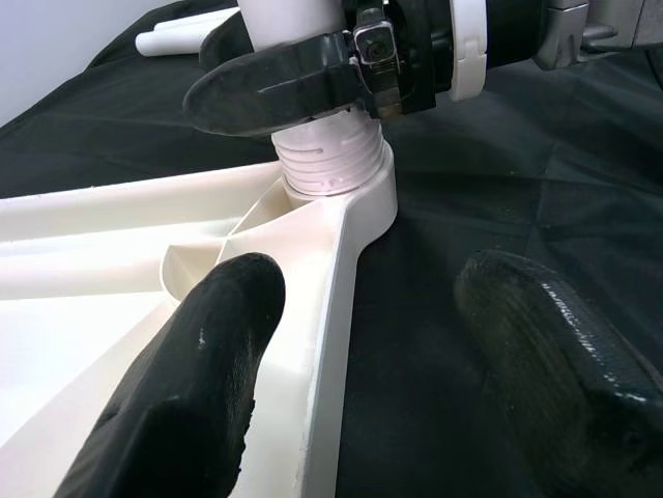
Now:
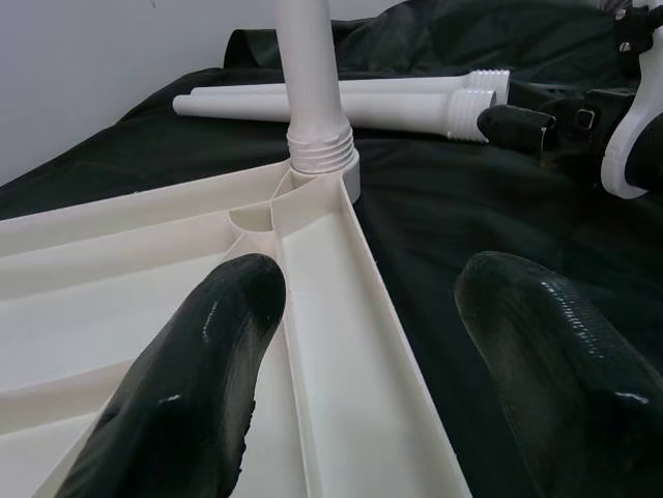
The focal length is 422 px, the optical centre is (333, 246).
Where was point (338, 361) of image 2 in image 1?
hidden
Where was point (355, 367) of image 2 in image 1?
hidden
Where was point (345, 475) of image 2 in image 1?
hidden
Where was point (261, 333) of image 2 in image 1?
on the gripper
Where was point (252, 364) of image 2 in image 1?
on the gripper
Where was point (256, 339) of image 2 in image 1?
on the gripper
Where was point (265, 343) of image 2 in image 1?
on the gripper
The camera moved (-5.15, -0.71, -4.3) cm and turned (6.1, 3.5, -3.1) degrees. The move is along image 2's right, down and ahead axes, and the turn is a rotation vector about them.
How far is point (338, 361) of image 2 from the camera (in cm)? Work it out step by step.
Match in image 1: hidden, so can't triangulate
Estimated depth ≈ 21.9 cm
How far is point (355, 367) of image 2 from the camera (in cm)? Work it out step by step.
Match in image 1: hidden, so can't triangulate
Estimated depth ≈ 21.4 cm
